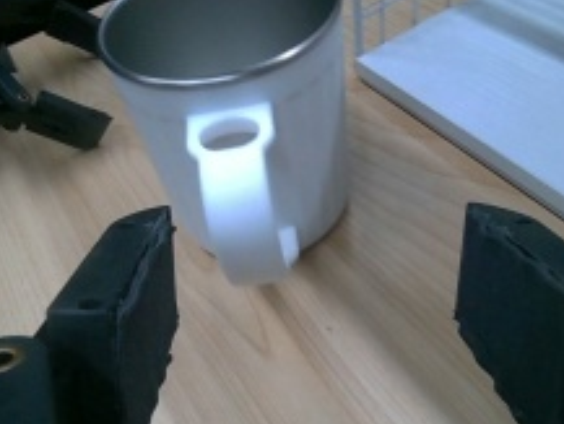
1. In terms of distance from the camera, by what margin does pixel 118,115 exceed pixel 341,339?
11.2 centimetres.
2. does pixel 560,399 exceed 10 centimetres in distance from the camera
No.
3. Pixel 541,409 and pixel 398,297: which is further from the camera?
Pixel 398,297.
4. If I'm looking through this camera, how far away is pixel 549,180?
23.6 centimetres.
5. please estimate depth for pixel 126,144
31.3 centimetres.
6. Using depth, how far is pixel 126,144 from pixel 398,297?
17.4 centimetres.
